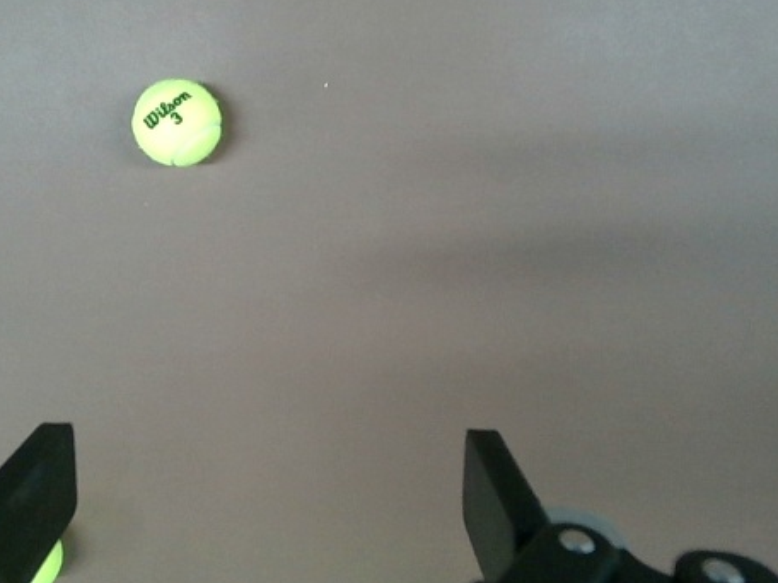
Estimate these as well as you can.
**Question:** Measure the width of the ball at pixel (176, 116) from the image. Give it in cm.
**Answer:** 6.7 cm

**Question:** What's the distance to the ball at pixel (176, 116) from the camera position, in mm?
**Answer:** 494 mm

